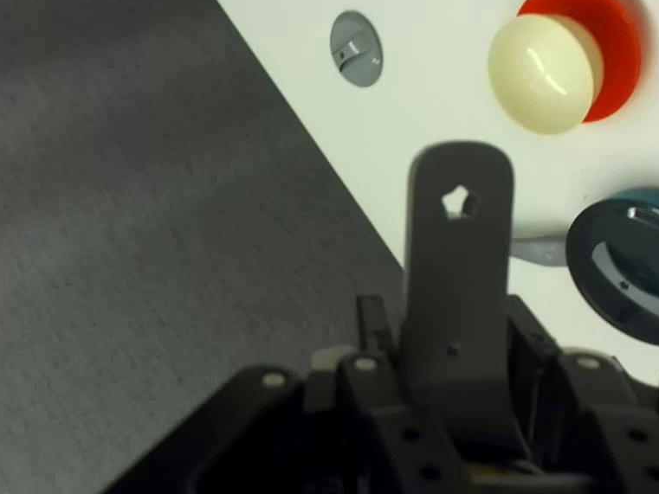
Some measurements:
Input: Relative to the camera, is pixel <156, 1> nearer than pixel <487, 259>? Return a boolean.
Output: false
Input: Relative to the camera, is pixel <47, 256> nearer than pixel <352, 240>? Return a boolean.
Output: true
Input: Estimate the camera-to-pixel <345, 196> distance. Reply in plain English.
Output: The z-distance from the camera to pixel <345, 196> is 4.0 feet.
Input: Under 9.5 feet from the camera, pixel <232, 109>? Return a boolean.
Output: true
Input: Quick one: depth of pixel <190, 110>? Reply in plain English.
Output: Pixel <190, 110> has a depth from the camera of 4.0 feet.
